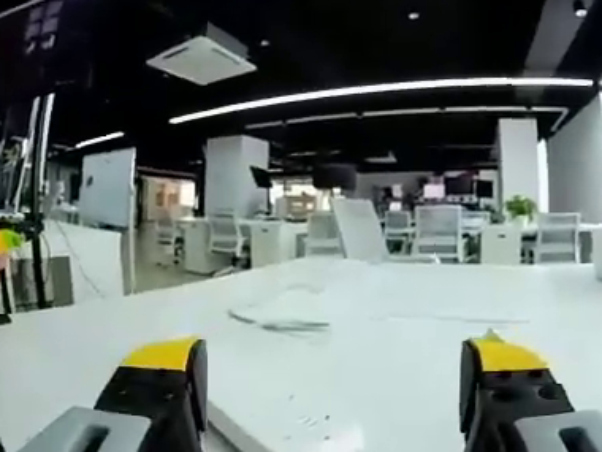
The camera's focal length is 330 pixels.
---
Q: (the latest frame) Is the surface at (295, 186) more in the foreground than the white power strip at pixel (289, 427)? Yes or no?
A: No
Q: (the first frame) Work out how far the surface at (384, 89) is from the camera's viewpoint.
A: 3.93 m or so.
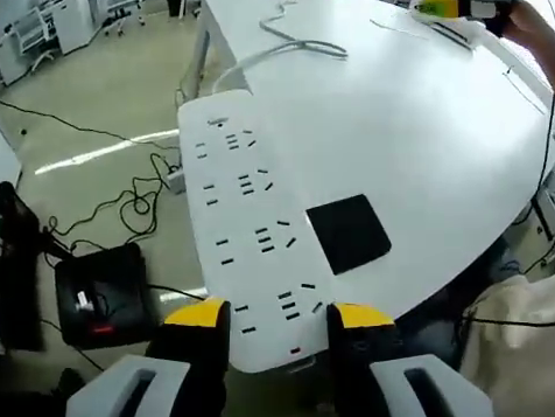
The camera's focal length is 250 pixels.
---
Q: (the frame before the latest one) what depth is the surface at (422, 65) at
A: Around 3.66 m.
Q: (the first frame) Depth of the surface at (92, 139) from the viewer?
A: 4.91 m.
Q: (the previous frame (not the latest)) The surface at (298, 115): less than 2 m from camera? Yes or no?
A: No
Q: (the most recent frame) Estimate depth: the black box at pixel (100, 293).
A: That's 0.69 m.
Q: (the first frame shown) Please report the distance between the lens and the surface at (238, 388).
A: Around 0.25 m.
